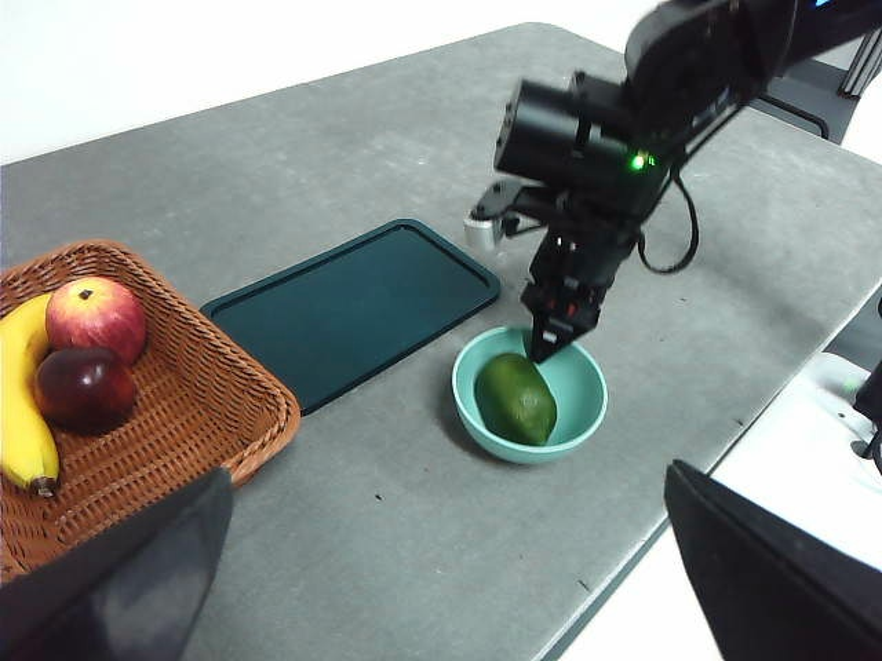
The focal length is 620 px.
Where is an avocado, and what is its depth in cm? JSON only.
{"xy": [513, 395], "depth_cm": 48.8}
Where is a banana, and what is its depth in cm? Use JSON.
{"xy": [29, 455], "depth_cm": 41.8}
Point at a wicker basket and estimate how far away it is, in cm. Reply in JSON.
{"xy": [212, 409], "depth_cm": 49.5}
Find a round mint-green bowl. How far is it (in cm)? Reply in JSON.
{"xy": [571, 372], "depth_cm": 51.9}
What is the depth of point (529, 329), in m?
0.529
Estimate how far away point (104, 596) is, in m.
0.084
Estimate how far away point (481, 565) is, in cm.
43.8
